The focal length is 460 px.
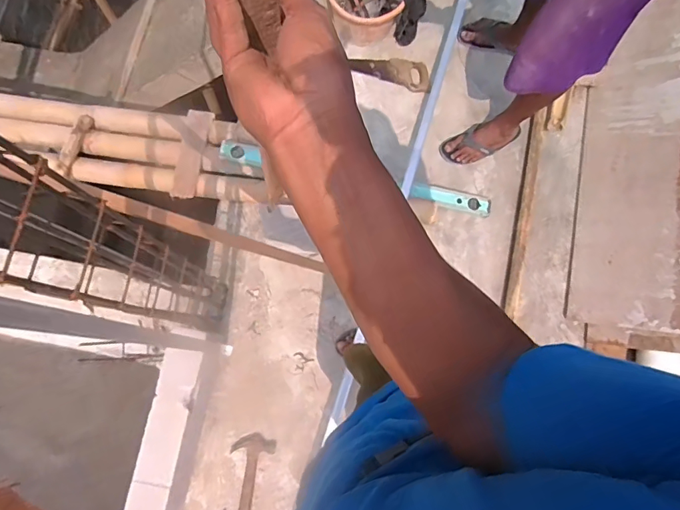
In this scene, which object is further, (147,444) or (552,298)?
(552,298)

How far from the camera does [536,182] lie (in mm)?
1571

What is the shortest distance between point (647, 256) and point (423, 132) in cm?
78.4

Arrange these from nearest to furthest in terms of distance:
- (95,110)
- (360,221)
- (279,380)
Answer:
(360,221) < (279,380) < (95,110)

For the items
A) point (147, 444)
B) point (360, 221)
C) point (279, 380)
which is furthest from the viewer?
point (279, 380)

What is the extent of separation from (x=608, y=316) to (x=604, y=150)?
0.55 metres

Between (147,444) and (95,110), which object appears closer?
(147,444)

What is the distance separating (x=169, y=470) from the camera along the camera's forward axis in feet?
3.88

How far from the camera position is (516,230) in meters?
1.53

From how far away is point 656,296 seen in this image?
1357mm

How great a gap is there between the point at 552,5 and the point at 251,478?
147.6 centimetres

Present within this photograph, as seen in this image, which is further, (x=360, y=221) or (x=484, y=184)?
(x=484, y=184)

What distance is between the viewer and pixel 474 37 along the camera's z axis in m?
1.67

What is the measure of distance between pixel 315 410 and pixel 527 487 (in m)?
1.21

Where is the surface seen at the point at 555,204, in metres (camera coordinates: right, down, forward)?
(0.745, -0.175, 1.601)

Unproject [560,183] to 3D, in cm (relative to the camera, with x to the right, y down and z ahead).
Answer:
(75.8, -24.6, 159.2)

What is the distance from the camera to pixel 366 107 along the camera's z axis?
1621 millimetres

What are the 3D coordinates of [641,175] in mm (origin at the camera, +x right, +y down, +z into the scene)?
(957, -254, 1469)

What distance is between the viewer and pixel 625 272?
1.44 meters

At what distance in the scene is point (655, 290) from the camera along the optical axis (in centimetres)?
136.7

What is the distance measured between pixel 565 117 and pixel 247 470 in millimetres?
1552

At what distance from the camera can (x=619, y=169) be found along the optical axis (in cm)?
150.7

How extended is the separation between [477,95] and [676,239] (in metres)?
0.78
